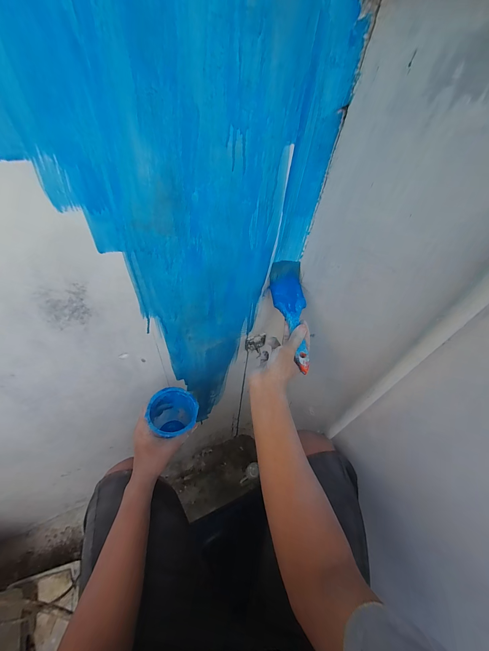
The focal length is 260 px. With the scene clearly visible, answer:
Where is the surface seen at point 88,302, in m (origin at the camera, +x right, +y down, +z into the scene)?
(-0.220, -0.032, 0.367)

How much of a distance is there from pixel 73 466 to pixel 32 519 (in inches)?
13.94

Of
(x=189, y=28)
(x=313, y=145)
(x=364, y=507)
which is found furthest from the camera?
(x=364, y=507)

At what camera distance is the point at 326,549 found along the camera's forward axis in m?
0.30

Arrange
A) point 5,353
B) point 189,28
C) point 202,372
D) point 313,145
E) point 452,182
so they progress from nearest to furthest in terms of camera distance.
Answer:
point 189,28 → point 452,182 → point 313,145 → point 5,353 → point 202,372

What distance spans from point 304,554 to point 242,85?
51.3 centimetres

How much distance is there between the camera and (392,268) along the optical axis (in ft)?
1.05

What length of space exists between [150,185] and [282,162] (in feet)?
0.55

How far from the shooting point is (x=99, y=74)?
0.700ft

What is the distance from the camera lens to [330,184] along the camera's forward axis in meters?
0.37

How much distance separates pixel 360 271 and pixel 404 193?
0.11 m

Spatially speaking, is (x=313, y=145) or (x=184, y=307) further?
(x=184, y=307)

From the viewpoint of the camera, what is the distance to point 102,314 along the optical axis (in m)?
0.39

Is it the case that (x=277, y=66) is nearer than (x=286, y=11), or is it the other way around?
(x=286, y=11)

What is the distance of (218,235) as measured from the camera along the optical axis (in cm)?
37.7

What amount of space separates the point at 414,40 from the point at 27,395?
689mm

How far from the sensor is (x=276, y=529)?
0.33 meters

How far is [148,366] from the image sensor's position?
1.760 feet

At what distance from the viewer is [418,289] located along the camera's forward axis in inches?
11.61

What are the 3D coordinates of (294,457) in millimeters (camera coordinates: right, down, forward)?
(66, 175, 345)

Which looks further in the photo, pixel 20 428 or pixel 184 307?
pixel 20 428

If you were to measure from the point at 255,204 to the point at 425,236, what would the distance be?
0.21m

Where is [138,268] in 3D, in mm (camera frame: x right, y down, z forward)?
(-148, -79, 361)
